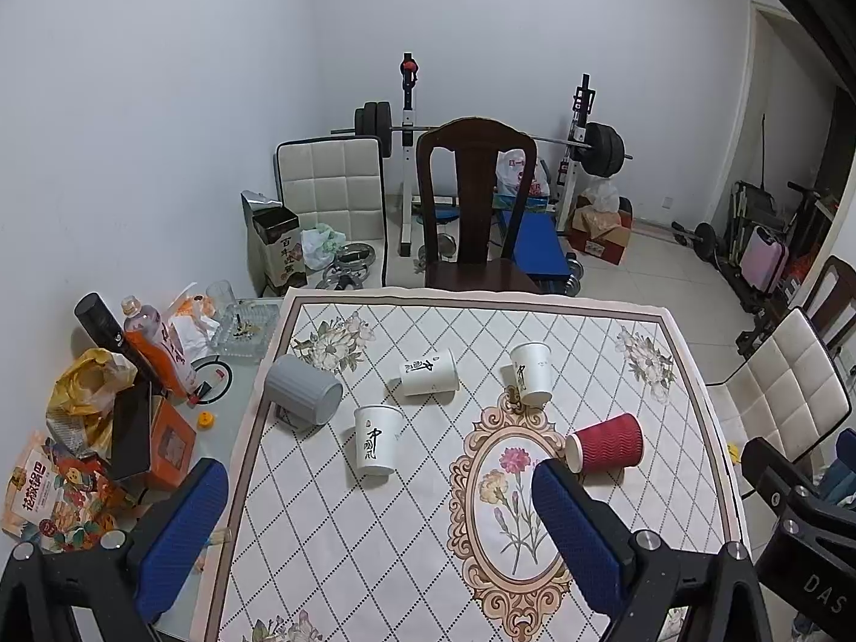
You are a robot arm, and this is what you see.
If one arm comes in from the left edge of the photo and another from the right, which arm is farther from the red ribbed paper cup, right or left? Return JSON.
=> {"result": "left"}
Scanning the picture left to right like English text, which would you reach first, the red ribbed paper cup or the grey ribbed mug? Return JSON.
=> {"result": "the grey ribbed mug"}
